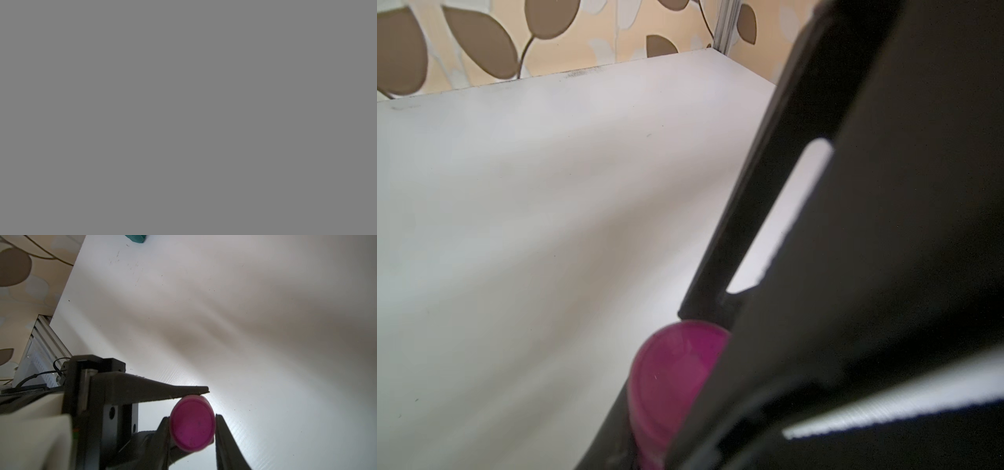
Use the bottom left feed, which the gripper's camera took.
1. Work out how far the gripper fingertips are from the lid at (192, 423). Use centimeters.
1.3
